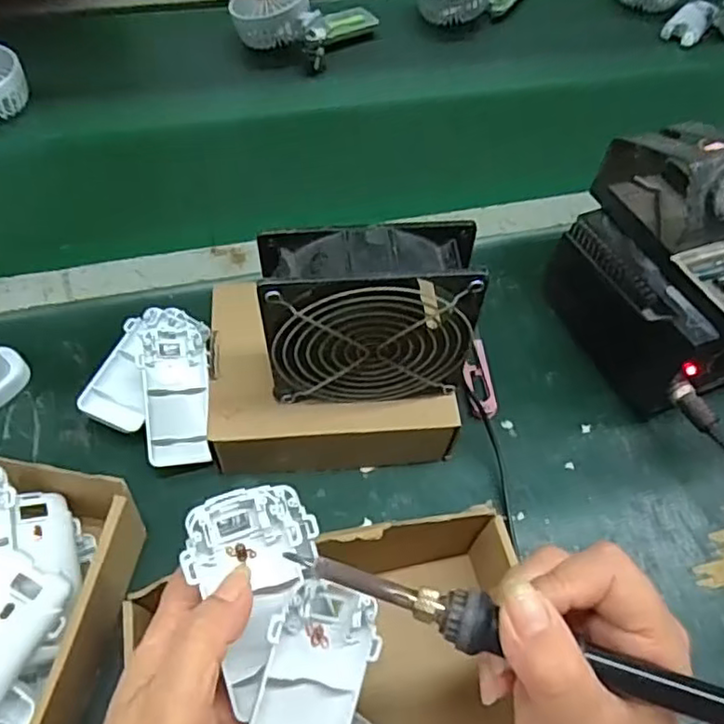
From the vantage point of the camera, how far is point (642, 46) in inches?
31.20

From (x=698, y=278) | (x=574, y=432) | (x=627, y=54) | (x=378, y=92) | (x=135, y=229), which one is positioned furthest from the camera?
(x=627, y=54)

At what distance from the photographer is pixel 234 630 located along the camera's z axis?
10.07 inches

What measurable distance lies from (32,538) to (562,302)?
41.8 centimetres

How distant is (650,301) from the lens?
0.435 m

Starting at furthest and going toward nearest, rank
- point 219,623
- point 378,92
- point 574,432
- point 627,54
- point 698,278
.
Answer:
point 627,54
point 378,92
point 574,432
point 698,278
point 219,623

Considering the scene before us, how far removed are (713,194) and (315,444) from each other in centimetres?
30.6

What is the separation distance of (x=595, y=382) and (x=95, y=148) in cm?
51.6

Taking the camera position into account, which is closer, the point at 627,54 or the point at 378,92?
the point at 378,92

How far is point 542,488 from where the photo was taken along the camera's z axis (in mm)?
446

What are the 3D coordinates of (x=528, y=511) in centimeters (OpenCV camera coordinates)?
(11.5, 10.3, 43.3)

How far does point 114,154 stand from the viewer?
0.618 metres

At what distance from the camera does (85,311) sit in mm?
497

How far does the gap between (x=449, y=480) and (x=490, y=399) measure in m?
0.070

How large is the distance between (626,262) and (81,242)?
456 millimetres

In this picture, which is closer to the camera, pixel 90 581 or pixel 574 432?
pixel 90 581

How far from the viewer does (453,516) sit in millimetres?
354

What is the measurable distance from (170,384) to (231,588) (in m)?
0.203

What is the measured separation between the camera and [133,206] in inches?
23.46

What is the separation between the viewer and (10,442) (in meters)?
0.438

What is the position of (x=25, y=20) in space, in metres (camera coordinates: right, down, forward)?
(-0.388, -0.393, 0.724)

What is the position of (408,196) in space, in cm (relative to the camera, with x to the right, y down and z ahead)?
(5.4, -18.9, 71.8)

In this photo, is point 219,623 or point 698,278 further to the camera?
point 698,278
